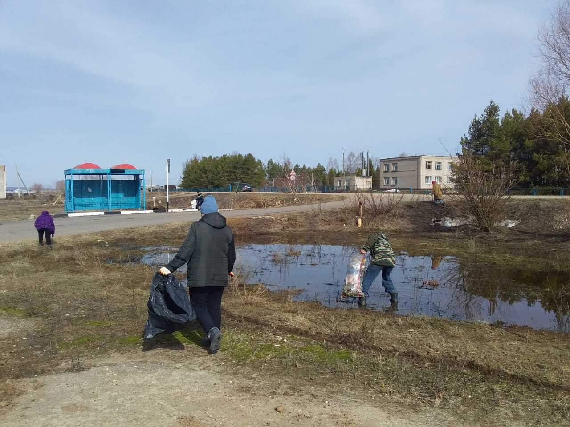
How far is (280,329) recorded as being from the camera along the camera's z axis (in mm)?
6113

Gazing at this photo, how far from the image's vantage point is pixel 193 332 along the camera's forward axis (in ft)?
19.8

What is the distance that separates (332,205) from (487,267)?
16.2 meters

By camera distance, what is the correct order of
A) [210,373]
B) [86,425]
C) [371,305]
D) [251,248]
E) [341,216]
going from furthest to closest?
[341,216], [251,248], [371,305], [210,373], [86,425]

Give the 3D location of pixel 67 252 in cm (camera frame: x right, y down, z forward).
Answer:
(-597, 108, 1254)

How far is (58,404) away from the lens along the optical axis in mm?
3938

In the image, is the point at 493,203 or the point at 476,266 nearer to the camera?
the point at 476,266

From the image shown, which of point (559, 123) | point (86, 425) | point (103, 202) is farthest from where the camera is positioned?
point (103, 202)

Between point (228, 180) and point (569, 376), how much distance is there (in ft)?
213

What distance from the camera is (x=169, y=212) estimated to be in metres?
26.7

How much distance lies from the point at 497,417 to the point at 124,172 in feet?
92.6

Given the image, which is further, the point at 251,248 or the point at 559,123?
the point at 559,123

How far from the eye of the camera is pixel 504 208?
18.7 meters

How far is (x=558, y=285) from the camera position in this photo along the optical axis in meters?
9.63

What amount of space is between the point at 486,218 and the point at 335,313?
13063mm

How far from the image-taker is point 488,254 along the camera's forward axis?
44.8 ft

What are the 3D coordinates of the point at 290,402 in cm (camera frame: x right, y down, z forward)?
(4, 164, 394)

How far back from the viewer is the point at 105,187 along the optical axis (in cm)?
2941

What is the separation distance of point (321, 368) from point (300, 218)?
17.8 metres

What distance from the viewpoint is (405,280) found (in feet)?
33.8

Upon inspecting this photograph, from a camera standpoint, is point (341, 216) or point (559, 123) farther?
point (341, 216)

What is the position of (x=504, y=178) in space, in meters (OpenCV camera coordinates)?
(8.46, -1.37, 17.59)

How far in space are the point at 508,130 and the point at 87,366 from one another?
1713 inches
